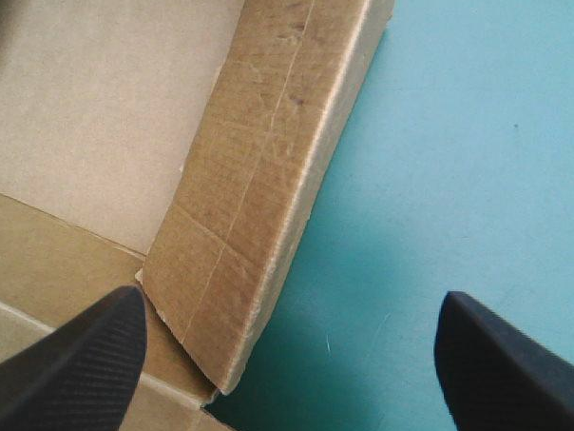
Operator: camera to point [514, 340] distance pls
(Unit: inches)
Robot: 3.7
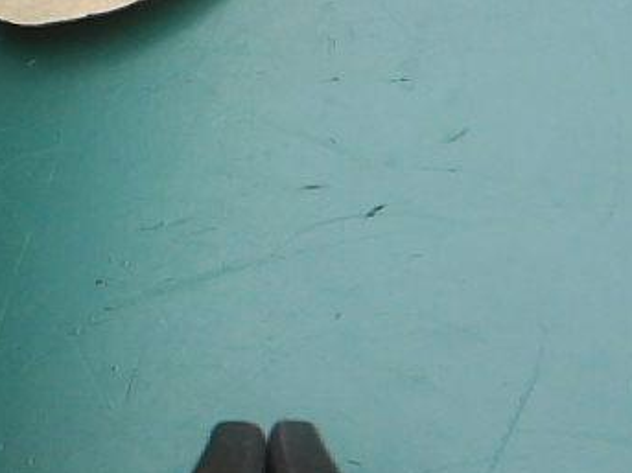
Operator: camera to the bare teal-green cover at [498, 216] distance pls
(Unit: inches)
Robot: 10.2
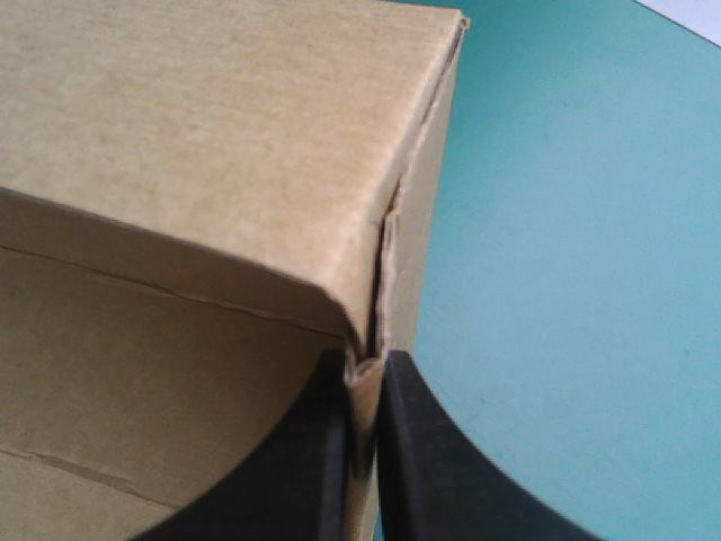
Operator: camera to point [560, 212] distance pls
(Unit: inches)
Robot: 13.6
